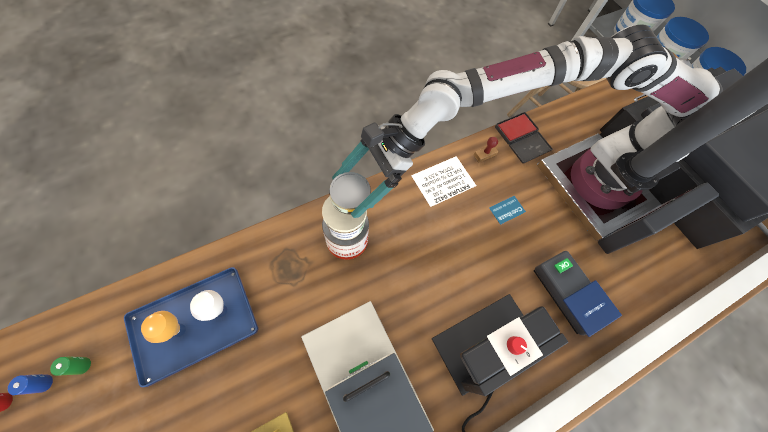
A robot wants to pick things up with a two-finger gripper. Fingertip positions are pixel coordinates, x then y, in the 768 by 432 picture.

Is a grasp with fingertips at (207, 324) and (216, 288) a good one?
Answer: Yes

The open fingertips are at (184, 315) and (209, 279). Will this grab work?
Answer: No

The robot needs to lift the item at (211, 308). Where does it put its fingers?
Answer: [[198, 325], [219, 287]]

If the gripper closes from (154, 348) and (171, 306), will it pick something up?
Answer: Yes

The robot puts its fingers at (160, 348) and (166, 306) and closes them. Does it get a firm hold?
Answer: Yes

